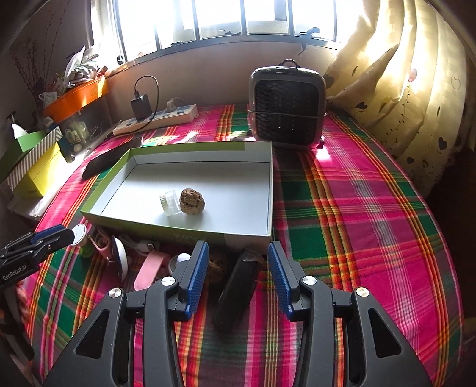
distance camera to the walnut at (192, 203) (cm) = 18.9
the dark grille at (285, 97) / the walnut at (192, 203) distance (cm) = 19.1
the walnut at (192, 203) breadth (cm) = 2.7
